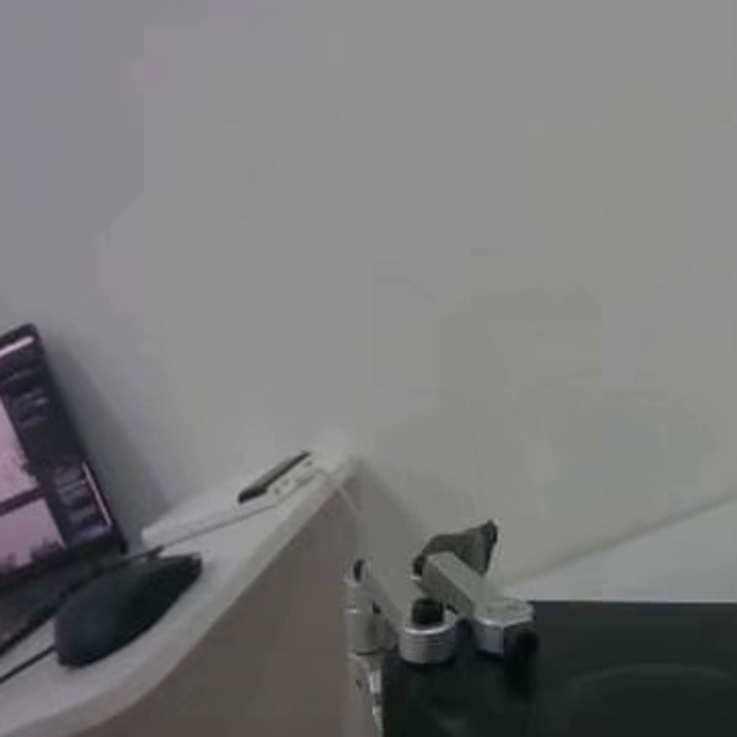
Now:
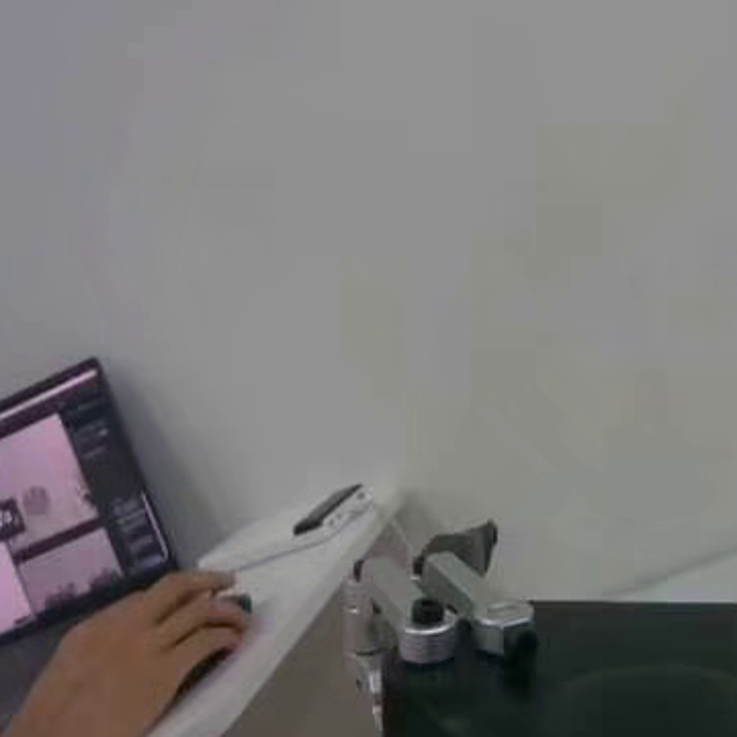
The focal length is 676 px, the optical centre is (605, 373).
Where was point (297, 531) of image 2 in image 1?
[242, 498]
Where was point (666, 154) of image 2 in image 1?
[612, 120]
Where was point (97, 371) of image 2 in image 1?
[33, 338]
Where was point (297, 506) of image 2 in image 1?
[244, 476]
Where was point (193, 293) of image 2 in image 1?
[133, 259]
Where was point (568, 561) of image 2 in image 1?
[518, 529]
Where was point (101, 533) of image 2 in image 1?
[41, 503]
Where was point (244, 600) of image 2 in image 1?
[187, 563]
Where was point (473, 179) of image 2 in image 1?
[419, 143]
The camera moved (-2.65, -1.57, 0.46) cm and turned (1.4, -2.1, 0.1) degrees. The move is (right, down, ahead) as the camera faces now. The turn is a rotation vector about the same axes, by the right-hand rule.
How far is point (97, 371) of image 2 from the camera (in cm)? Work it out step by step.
Match in image 1: (33, 338)
Lens distortion: too large to triangulate
Depth ~ 69.8 cm
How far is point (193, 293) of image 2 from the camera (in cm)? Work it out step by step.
Match in image 1: (133, 259)
Lens distortion: small
With the camera's turn undone = (133, 259) rotated by (-1.4, 2.1, -0.1) degrees = (170, 279)
Parallax in x = 170 - 193 = -23 px
Pixels from centre = 170 - 605 = -435 px
Depth = (focal length * move right - pixels from centre * move ahead) / parallax = (676 * (-2.65) - (-435) * 0.46) / (-23) = (-1791.4 - (-200.1)) / (-23) = -1591.3 / (-23) = 69.2 cm
